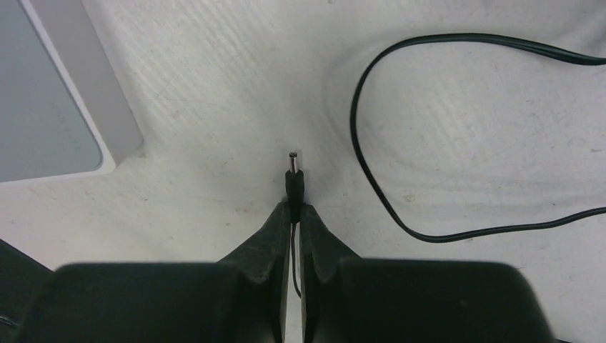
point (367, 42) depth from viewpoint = 4.3 inches
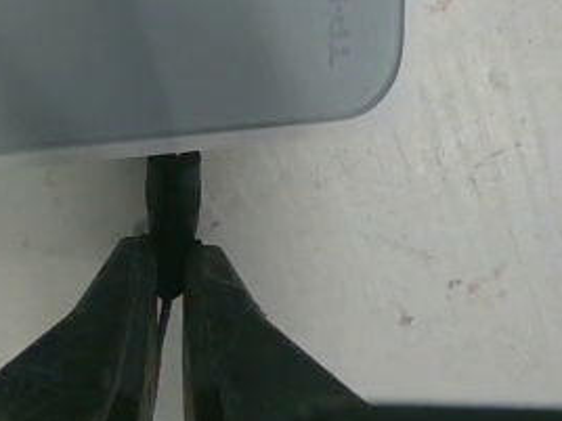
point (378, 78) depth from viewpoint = 4.5 inches
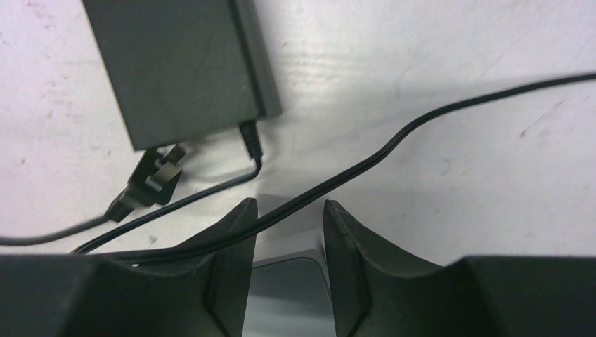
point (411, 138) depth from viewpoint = 5.5 inches
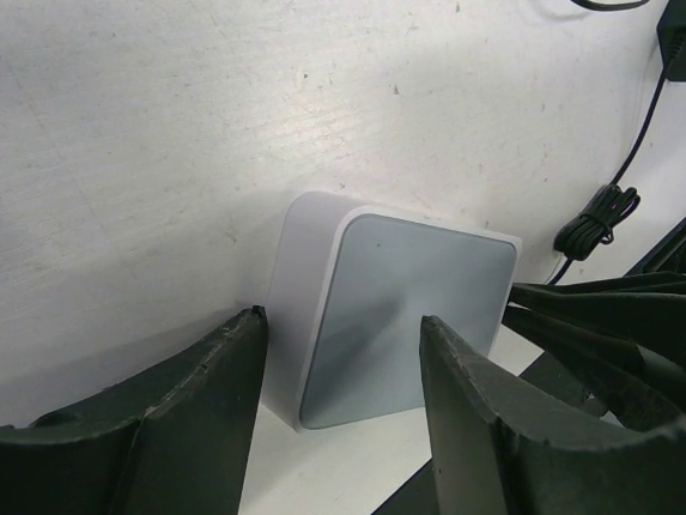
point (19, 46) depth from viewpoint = 3.9 inches
